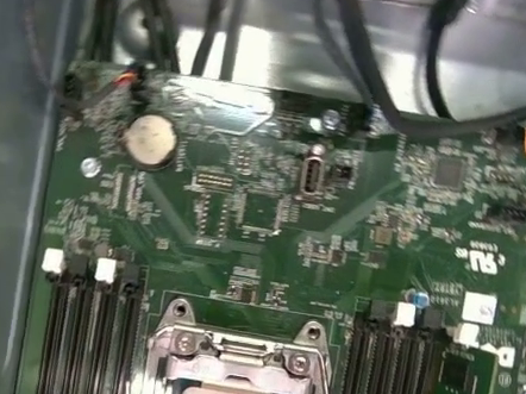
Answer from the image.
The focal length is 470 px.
Question: Against the chip at pixel (449, 170), is the motherboard at pixel (304, 271) positioned right or left in this shot?
A) right B) left
Answer: B

Question: Is the chip at pixel (449, 170) too wide to go between the gripper's fingers at their full opening of 0.03m?
A) Yes B) No
Answer: B

Question: Take the chip at pixel (449, 170) as the reference point: in the frame, is the motherboard at pixel (304, 271) up or down from it?
A) down B) up
Answer: A

